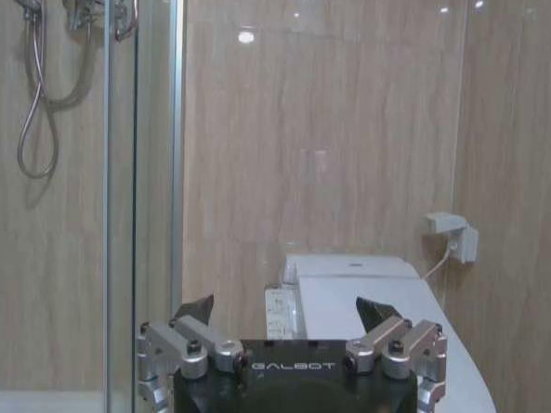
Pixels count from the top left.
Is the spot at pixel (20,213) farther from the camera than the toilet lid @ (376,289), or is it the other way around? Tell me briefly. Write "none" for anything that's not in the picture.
The spot at pixel (20,213), it's more distant.
